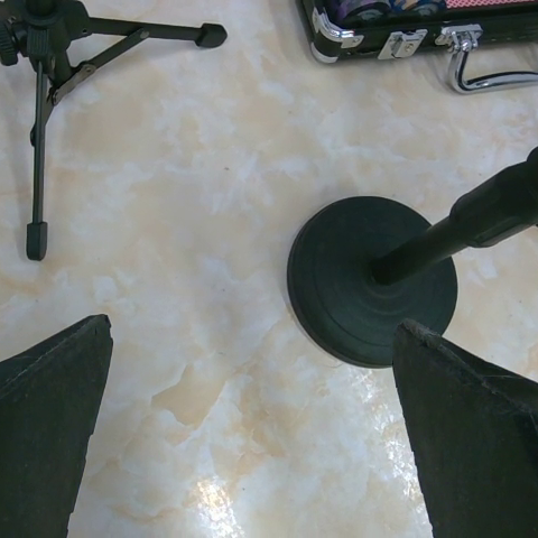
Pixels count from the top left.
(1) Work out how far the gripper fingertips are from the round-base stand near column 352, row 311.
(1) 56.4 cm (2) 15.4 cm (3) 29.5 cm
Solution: (2)
